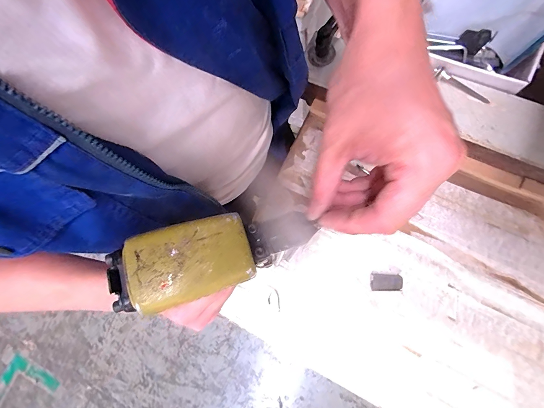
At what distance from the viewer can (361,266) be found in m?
0.433

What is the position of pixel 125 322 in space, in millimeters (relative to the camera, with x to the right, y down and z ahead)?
(-694, 563, 1342)

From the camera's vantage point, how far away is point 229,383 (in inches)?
49.80

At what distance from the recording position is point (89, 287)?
0.967 feet

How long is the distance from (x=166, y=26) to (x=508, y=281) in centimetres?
51.1

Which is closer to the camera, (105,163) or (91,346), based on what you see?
(105,163)

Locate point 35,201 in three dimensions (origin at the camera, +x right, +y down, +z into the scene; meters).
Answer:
(-0.153, -0.001, 0.184)

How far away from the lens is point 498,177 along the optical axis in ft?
1.366

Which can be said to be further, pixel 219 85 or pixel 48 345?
pixel 48 345

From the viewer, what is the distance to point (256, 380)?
125.0 centimetres

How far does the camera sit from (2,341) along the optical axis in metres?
1.437

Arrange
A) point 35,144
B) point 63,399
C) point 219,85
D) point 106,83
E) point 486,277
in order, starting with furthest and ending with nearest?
1. point 63,399
2. point 486,277
3. point 219,85
4. point 106,83
5. point 35,144

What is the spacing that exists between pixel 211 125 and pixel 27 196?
0.150 m

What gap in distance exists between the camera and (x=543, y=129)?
0.381m

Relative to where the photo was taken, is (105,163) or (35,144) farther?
(105,163)

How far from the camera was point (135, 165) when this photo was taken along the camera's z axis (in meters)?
0.186

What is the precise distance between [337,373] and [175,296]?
12.49 inches

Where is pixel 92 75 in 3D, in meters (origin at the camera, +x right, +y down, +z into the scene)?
(-0.103, -0.074, 0.164)

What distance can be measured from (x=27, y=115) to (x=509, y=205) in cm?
55.5

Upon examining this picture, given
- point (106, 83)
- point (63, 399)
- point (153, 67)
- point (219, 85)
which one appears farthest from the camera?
point (63, 399)

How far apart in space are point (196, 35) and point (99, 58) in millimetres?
68

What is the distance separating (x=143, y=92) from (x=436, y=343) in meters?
0.465

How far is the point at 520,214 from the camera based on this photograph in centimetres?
41.7
